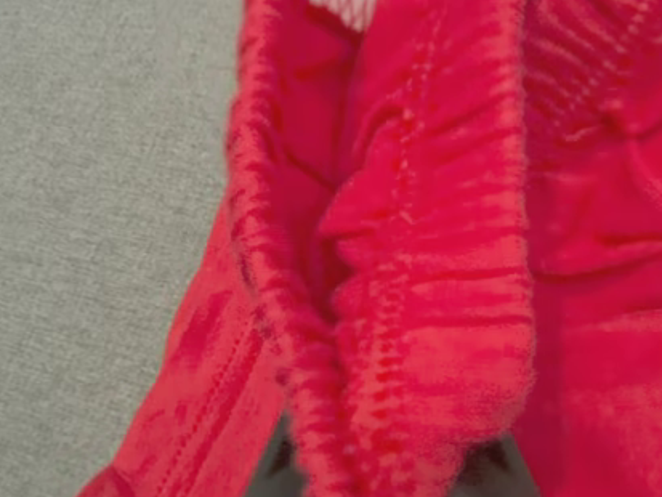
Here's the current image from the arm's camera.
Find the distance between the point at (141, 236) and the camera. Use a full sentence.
The estimated depth of the point at (141, 236) from the camera is 21.4 cm.

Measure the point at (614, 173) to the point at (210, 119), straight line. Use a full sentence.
Going straight from the point at (614, 173) to the point at (210, 119) covers 12.1 cm.

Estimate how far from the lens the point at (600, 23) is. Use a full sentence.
From the viewpoint of this photo, the point at (600, 23) is 12.8 cm away.

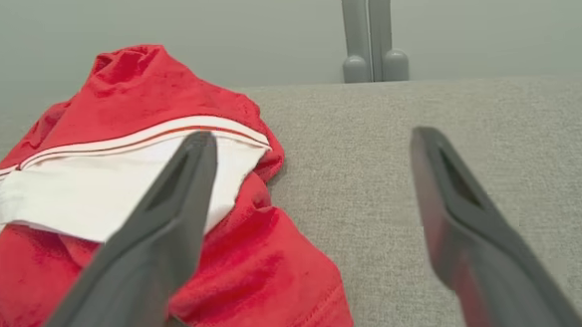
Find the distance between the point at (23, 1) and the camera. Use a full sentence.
The estimated depth of the point at (23, 1) from the camera is 75.2 cm.

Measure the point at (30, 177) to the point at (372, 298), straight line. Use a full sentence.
Going straight from the point at (30, 177) to the point at (372, 298) covers 19.1 cm.

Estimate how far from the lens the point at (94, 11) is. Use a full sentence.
From the viewpoint of this photo, the point at (94, 11) is 74.6 cm away.

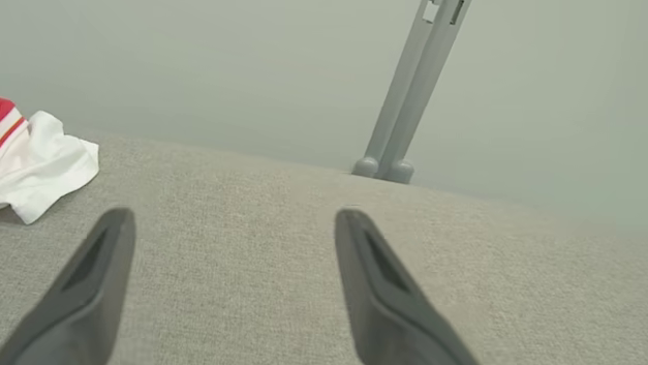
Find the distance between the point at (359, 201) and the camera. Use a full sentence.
The estimated depth of the point at (359, 201) from the camera is 43.7 cm.

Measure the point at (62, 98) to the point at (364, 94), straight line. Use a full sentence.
Going straight from the point at (62, 98) to the point at (364, 94) covers 43.9 cm.

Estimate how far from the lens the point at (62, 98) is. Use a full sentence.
From the viewpoint of this photo, the point at (62, 98) is 66.9 cm away.

